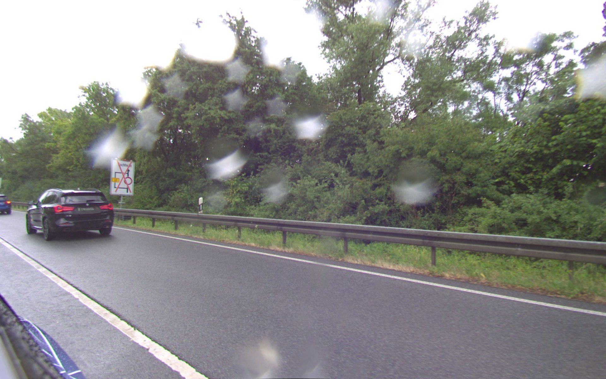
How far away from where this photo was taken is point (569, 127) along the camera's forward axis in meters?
7.58

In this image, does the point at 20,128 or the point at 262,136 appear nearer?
the point at 262,136

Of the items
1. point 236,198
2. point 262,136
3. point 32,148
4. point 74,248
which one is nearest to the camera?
point 74,248

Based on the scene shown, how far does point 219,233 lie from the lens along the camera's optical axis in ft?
40.3

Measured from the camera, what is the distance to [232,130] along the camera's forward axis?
15860 mm

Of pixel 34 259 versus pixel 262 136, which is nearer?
pixel 34 259

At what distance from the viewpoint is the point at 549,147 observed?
750cm

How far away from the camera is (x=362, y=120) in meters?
11.6

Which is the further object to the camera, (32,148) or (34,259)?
(32,148)

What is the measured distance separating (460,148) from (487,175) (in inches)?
62.4

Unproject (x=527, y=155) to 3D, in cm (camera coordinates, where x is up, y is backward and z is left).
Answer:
(78, -775, -565)

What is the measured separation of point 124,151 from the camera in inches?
1165

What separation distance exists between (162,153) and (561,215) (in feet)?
72.6

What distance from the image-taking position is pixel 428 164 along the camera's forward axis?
8.59 m

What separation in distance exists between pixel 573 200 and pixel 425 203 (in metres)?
3.12

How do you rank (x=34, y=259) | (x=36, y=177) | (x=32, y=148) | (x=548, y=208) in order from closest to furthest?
(x=548, y=208)
(x=34, y=259)
(x=32, y=148)
(x=36, y=177)

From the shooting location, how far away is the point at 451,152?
8940 mm

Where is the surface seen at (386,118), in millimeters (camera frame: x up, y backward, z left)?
(2552, -11877, -3331)

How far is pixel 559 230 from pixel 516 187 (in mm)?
1382

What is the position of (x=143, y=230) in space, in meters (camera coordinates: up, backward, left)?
(-1.68, -13.02, 6.41)

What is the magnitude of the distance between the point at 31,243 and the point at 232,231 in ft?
20.6

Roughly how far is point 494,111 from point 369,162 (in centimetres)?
1540

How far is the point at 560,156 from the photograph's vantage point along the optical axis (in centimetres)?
742
